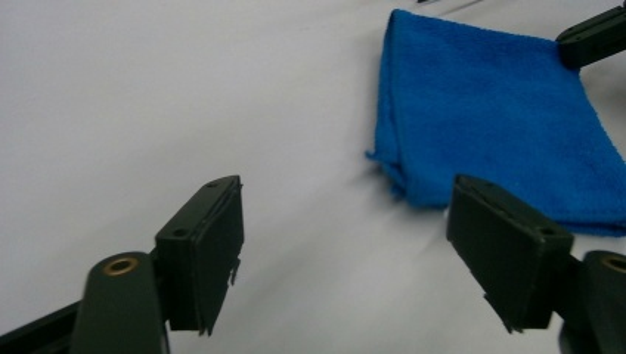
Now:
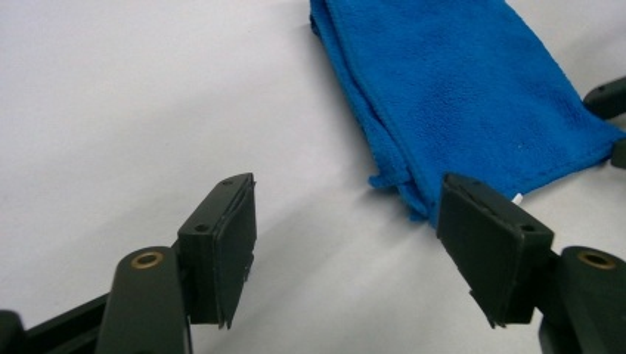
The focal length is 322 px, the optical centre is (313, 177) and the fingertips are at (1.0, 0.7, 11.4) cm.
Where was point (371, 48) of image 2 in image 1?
[416, 75]
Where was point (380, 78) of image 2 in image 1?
[411, 97]
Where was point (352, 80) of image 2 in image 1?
[388, 92]
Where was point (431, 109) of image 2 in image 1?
[444, 130]
